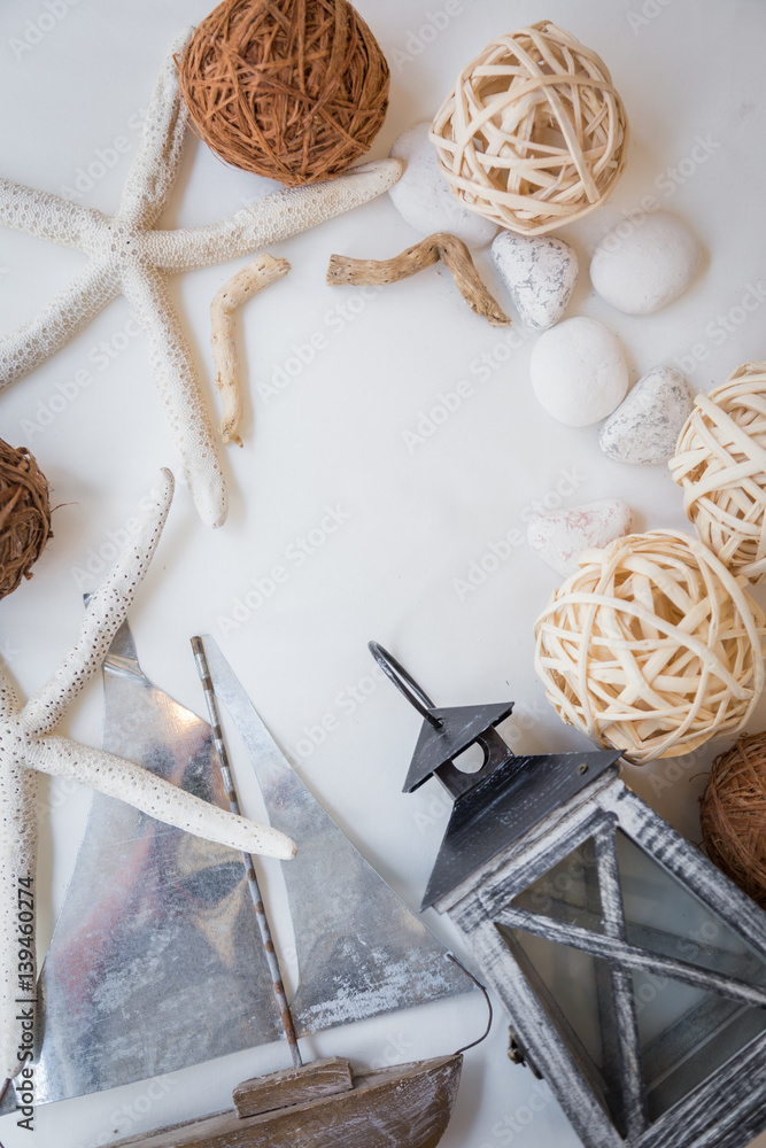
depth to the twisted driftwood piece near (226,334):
313 millimetres.
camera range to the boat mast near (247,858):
304 millimetres.
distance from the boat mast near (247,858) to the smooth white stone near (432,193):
221 millimetres.
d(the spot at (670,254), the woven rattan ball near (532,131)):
65 millimetres.
